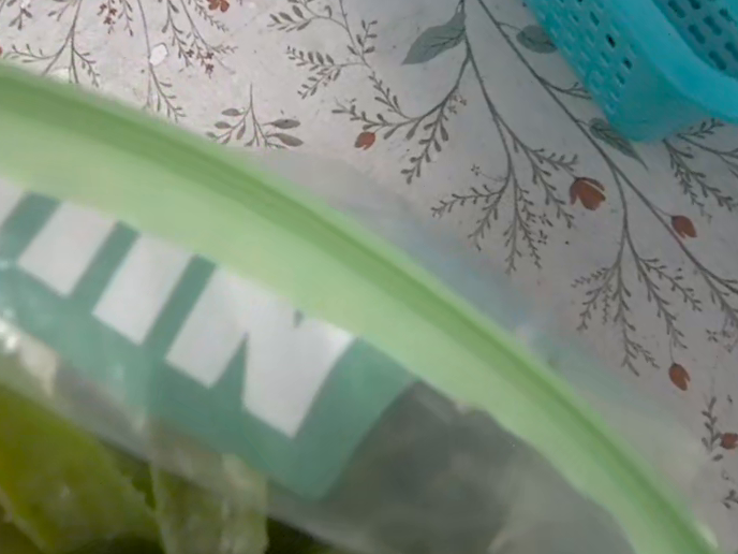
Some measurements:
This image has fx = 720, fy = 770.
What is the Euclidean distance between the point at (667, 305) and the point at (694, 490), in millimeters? approx 70 millimeters
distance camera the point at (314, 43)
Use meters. Approximately 0.359 meters.
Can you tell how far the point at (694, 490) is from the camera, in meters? The point at (694, 490) sits about 0.308 meters away.
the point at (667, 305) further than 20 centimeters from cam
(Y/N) Y
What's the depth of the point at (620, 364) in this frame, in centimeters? Approximately 32.6 centimeters.
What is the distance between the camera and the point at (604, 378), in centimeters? The depth is 32.0 centimeters.
